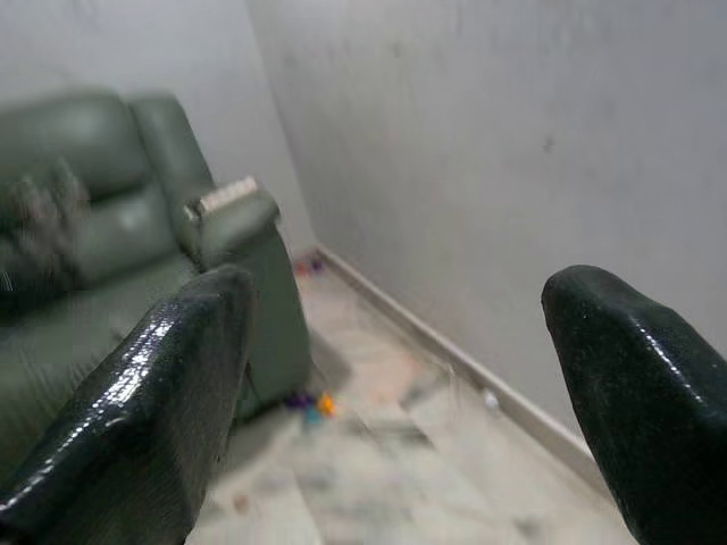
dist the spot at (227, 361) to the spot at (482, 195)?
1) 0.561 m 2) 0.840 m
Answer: 2
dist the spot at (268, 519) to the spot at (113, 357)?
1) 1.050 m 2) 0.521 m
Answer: 1
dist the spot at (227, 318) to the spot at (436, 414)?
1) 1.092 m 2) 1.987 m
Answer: 1
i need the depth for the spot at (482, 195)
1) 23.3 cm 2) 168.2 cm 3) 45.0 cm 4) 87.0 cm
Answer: 4
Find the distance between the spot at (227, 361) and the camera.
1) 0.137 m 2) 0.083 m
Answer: 2
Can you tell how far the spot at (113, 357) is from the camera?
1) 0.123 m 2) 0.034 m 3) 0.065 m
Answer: 3
